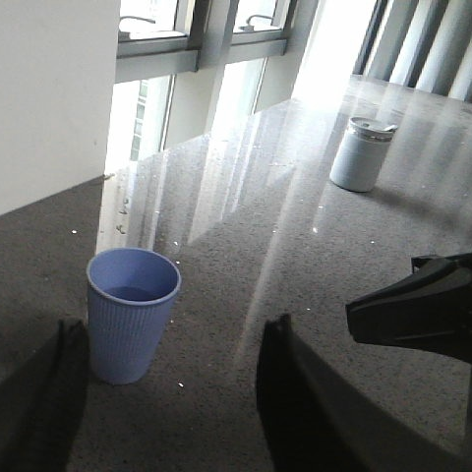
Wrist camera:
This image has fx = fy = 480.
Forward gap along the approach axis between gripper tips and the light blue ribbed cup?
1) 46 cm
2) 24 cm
2) 24 cm
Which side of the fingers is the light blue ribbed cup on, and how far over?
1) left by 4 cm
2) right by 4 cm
1) left by 4 cm
